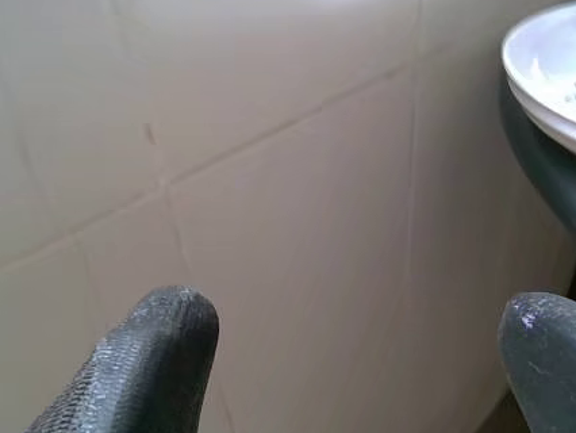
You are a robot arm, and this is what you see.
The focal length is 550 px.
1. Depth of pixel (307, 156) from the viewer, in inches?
12.4 inches
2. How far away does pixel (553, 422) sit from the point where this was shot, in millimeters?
78 millimeters
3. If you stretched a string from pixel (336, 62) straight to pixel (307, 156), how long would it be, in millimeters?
53 millimeters
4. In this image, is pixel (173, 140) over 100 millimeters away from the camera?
yes
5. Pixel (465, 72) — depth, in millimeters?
398 millimeters
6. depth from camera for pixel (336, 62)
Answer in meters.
0.303 meters
